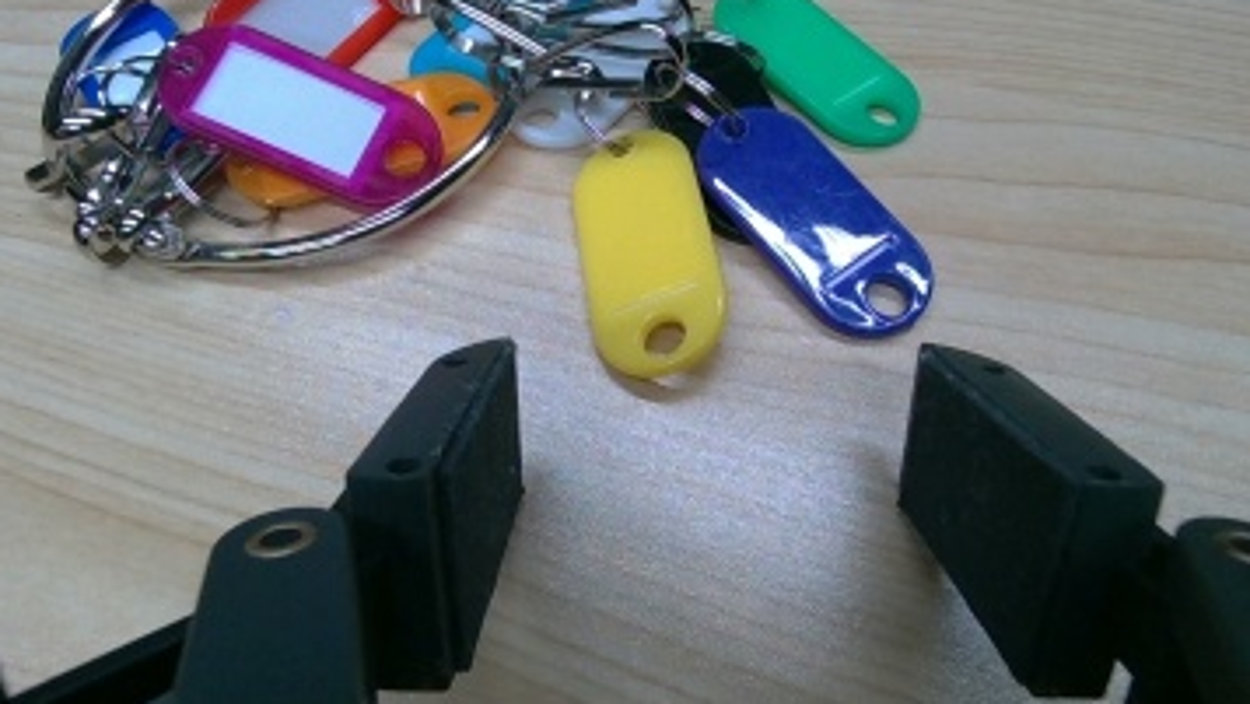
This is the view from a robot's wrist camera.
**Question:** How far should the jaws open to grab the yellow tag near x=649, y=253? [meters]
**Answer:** About 0.021 m.

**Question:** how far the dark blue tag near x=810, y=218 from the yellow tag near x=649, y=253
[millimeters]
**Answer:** About 28 mm.

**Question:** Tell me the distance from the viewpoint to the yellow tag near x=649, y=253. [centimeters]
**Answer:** About 12.0 cm.

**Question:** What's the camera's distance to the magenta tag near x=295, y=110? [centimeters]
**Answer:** About 12.8 cm.

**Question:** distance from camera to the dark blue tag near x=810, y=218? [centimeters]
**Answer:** About 12.5 cm.

